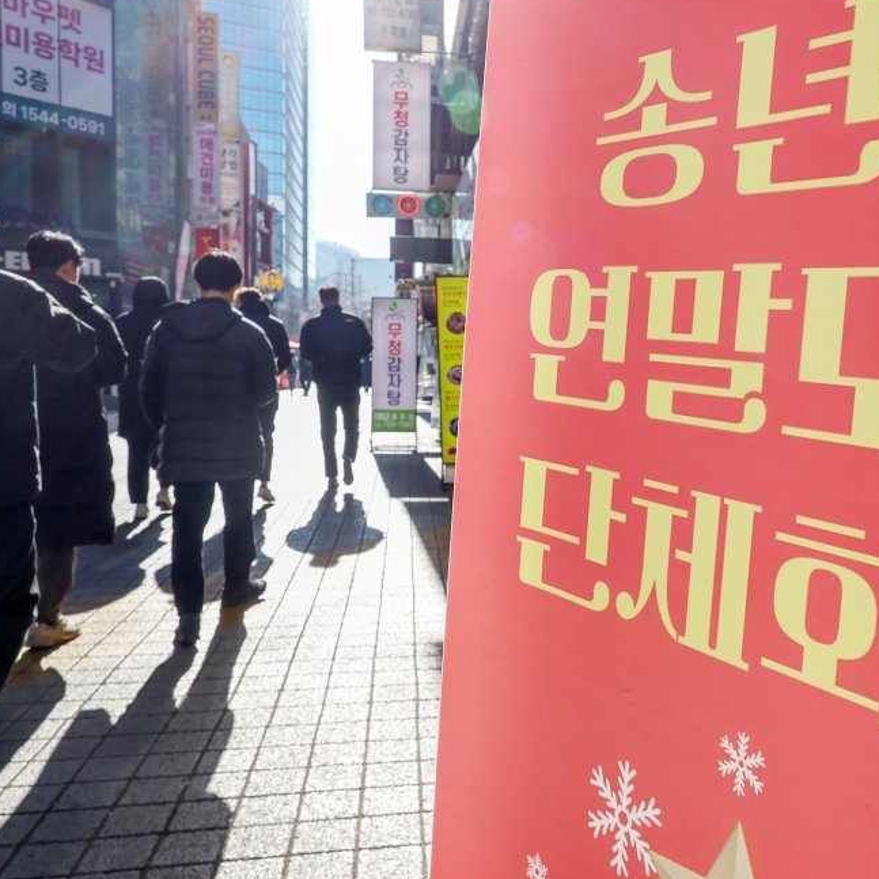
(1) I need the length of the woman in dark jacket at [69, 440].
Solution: 5.1ft.
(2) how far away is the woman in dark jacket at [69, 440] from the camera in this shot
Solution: 13.3ft.
